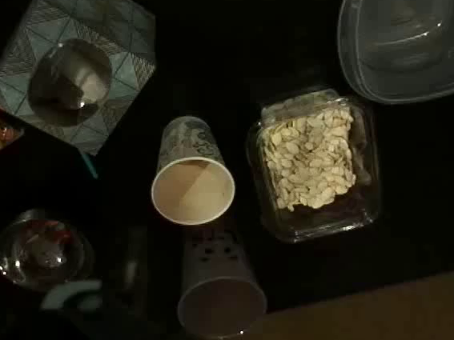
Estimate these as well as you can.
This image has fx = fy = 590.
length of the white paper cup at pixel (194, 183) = 12.1 cm.
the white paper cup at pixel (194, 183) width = 8.2 cm.
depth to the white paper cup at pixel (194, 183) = 63.9 cm.
